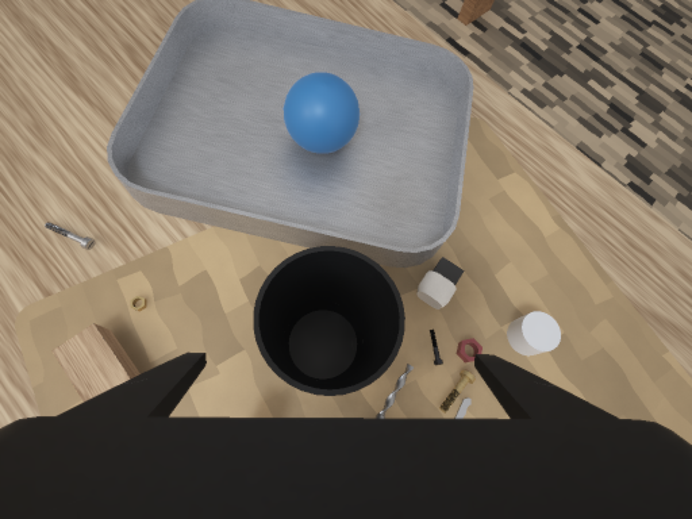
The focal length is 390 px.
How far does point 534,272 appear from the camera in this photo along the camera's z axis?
0.333 m

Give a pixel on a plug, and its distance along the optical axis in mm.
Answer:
[439, 284], 300 mm

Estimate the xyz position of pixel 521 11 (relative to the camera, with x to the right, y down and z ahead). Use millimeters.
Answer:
(689, -977, 1543)

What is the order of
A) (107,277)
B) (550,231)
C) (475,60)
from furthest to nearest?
(475,60)
(550,231)
(107,277)

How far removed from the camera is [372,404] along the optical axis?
0.924 ft

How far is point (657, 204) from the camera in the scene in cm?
126.0

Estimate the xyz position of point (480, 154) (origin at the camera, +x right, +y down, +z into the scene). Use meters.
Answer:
(0.128, -0.100, 0.374)

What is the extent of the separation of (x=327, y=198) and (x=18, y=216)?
24.4 cm

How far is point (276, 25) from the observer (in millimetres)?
387

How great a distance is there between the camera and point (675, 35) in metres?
1.581

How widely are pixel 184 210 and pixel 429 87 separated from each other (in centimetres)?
26.5

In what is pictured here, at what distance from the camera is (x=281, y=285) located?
9.03 inches

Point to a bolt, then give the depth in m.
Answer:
[435,349], 0.296 m

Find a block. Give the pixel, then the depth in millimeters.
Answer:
[95,361], 251 millimeters

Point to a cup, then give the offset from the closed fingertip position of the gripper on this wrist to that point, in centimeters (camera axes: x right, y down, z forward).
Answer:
[329,320], offset (-1.1, 1.0, 15.2)

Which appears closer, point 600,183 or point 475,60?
point 600,183

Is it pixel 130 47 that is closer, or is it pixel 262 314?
pixel 262 314

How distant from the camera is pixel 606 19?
1576 millimetres

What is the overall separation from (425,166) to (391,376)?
0.618 ft

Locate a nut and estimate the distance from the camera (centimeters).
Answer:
(473, 345), 30.0 centimeters

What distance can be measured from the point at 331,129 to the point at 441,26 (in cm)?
144.2

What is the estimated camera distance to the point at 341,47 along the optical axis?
0.396 m
